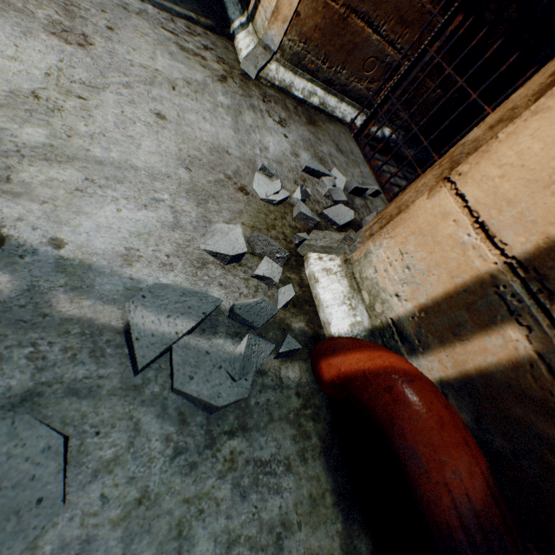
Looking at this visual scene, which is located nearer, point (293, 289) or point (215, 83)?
point (293, 289)

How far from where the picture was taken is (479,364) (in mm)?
742

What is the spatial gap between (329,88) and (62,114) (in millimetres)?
2071

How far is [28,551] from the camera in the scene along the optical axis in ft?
1.60

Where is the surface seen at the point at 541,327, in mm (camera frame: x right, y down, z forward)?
(614, 116, 646)

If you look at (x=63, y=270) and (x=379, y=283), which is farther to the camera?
(x=379, y=283)

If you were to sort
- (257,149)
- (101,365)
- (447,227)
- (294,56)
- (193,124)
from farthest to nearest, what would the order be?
(294,56) → (257,149) → (193,124) → (447,227) → (101,365)

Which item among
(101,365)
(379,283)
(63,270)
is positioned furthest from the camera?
(379,283)

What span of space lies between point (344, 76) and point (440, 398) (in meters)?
2.54

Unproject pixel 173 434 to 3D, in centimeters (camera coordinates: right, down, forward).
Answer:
(-26, 39, 69)

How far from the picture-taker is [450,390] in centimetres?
80

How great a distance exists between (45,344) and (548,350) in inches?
45.7

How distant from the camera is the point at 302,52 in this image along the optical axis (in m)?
2.09

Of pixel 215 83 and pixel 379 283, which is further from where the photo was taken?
pixel 215 83

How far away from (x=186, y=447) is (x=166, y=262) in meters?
0.55

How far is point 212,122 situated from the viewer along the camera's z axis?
1.49m

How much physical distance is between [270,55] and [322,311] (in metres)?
2.01

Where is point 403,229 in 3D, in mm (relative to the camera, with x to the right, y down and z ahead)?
(438, -167, 964)

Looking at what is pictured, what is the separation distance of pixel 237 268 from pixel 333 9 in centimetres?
207

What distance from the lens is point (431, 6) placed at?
79.4 inches

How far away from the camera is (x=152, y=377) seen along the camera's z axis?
725mm

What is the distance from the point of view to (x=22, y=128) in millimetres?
905

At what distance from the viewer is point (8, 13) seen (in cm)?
114
